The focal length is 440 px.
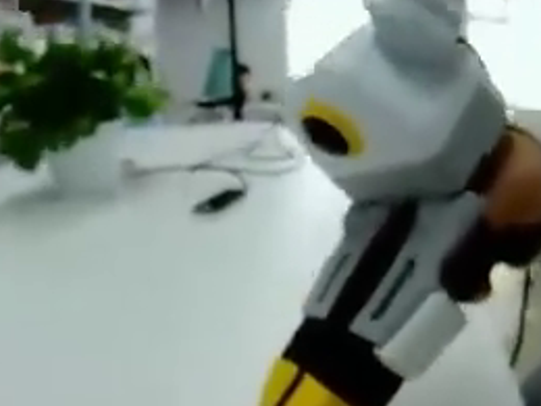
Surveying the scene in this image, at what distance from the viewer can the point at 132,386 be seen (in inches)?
10.30

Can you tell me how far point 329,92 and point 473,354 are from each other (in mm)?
243

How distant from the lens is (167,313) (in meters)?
0.35

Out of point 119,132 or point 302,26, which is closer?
point 119,132

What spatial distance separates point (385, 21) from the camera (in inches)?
5.79

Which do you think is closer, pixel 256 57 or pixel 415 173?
pixel 415 173

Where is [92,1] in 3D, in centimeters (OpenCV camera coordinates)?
(-143.8, -179.7, 330.2)

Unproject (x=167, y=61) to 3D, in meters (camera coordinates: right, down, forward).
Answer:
(-1.238, -1.818, 5.282)

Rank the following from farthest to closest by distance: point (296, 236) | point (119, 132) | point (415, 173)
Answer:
point (119, 132), point (296, 236), point (415, 173)

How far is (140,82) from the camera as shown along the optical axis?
0.74m

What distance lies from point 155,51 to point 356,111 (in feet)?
17.84

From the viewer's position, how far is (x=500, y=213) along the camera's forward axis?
0.526 feet

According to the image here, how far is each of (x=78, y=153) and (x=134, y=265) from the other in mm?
370

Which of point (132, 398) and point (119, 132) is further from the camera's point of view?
point (119, 132)

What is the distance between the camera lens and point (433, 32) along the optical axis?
0.14m

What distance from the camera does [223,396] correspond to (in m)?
0.26

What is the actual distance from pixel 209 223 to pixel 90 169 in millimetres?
306

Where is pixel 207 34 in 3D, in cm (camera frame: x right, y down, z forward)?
(-73.1, -212.1, 519.8)

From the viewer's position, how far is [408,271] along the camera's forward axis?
0.530 ft

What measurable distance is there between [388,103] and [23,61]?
0.76m

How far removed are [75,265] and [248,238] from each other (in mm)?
204

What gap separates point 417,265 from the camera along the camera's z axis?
0.16 m

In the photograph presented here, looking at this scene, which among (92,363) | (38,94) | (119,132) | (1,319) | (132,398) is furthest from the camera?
(119,132)
